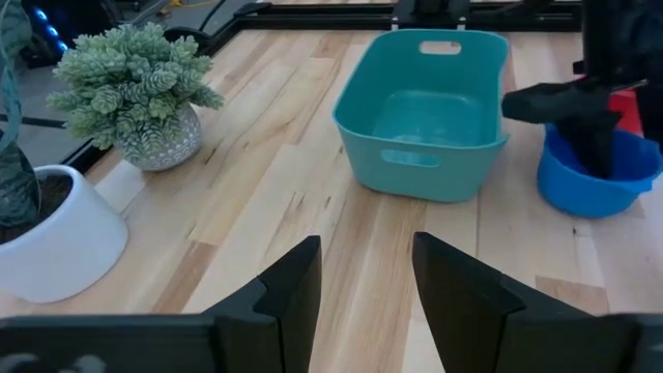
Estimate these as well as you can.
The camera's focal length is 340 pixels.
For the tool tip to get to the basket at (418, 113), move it 90 mm to the right, 4 mm up and 317 mm forward.
